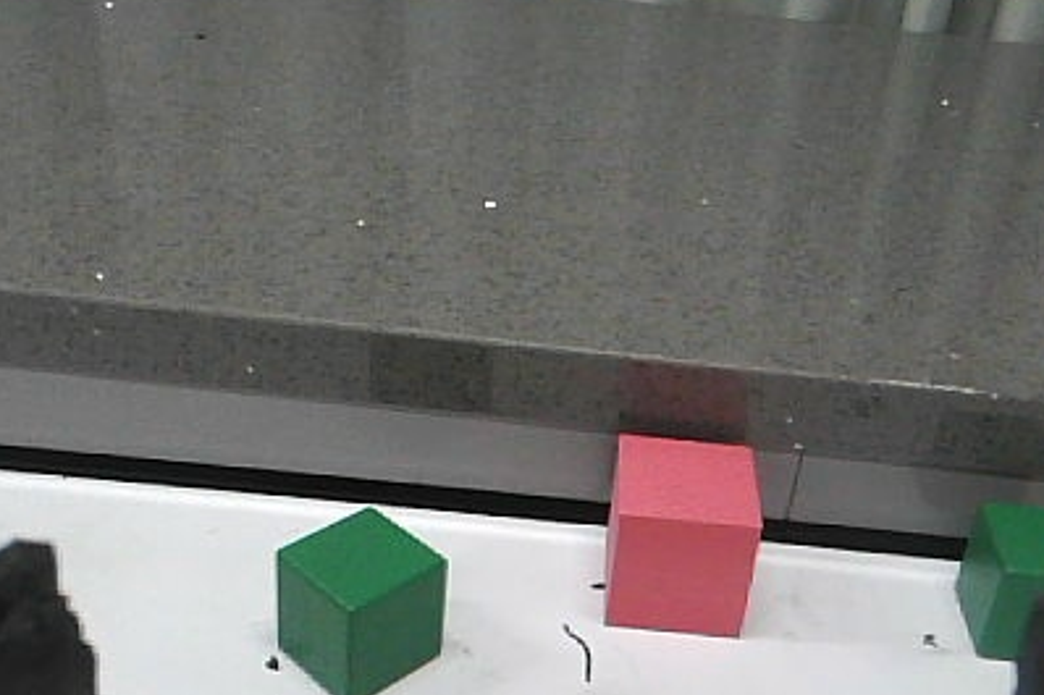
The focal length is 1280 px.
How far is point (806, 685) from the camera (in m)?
0.529
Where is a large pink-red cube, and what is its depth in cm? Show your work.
Pixel: (685, 525)
Opposite edges: (674, 631), (693, 440)
Size in the image = sqrt((693 - 674)^2 + (631 - 440)^2) = 192 px
Real size: about 8.2 cm
Distance = focal length * real size / size in the image = 1280 * 8.2 / 192 = 54.7 cm
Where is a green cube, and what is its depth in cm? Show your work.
Pixel: (363, 586)
Opposite edges: (281, 648), (440, 557)
Size in the image = sqrt((440 - 281)^2 + (648 - 557)^2) = 183 px
Real size: about 7.4 cm
Distance = focal length * real size / size in the image = 1280 * 7.4 / 183 = 51.8 cm
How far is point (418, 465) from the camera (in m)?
0.605
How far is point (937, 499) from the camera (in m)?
0.596
